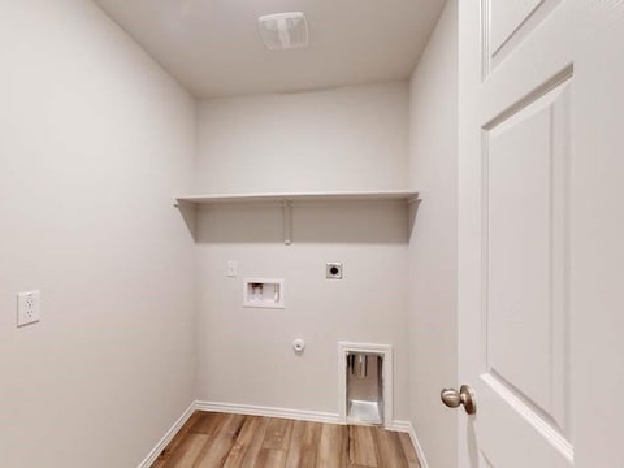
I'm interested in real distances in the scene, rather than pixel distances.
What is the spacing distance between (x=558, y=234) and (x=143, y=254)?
6.08 feet

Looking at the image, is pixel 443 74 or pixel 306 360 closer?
pixel 443 74

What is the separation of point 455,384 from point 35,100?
200 centimetres

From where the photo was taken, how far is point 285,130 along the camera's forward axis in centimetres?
241

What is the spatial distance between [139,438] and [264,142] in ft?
6.53

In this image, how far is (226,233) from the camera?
2.45 meters

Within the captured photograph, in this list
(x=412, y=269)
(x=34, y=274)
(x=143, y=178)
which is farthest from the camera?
(x=412, y=269)

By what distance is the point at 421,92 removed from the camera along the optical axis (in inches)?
78.7

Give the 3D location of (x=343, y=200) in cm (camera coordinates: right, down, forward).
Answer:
(21, -23, 233)

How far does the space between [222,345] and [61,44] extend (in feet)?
6.54

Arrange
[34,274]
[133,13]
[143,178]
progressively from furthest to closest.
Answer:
[143,178]
[133,13]
[34,274]

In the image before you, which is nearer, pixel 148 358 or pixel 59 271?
pixel 59 271

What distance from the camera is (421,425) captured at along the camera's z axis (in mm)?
1977

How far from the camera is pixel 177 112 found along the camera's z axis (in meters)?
2.21

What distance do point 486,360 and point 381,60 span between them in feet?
6.05

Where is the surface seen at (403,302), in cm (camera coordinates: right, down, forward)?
(61, 46, 231)

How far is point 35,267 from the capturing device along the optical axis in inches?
46.1

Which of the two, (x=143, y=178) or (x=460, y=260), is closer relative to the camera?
(x=460, y=260)

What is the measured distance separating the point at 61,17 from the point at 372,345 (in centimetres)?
238

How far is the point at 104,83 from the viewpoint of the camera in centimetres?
153

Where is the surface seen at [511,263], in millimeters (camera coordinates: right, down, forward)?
(369, 54, 646)

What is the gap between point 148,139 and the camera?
189 centimetres

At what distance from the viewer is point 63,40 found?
1.29 metres
